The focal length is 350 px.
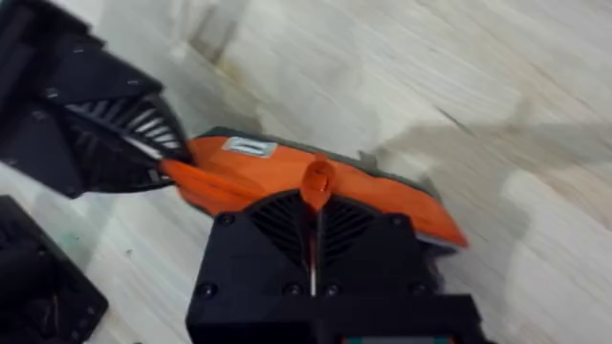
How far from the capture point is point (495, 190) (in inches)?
11.03

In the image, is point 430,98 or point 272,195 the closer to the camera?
point 272,195

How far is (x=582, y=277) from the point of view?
0.874 feet

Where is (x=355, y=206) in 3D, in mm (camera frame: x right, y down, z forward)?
(23, 21, 179)

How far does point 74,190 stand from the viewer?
21.3 centimetres

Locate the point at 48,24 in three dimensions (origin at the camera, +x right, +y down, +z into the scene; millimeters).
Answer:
(-145, -79, 194)

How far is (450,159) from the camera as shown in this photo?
28.9 centimetres

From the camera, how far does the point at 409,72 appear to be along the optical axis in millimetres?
295

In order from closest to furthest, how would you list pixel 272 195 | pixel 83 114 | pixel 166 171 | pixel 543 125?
pixel 272 195
pixel 83 114
pixel 166 171
pixel 543 125

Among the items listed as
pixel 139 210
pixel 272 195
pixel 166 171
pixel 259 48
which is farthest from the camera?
pixel 139 210

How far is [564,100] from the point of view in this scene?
0.867ft

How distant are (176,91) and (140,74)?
156 millimetres

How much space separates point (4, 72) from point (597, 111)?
0.381m

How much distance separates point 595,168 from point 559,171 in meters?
0.023

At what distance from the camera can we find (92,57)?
0.203 metres

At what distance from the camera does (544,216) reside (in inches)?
10.69

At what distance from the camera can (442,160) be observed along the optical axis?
0.952ft

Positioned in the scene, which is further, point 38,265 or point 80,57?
point 38,265

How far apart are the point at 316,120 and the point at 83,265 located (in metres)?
0.323

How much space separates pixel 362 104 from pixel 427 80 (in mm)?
57

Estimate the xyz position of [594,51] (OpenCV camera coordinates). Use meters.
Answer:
(0.209, -0.085, 0.258)

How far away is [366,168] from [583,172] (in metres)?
0.163

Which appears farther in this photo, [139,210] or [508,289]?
[139,210]
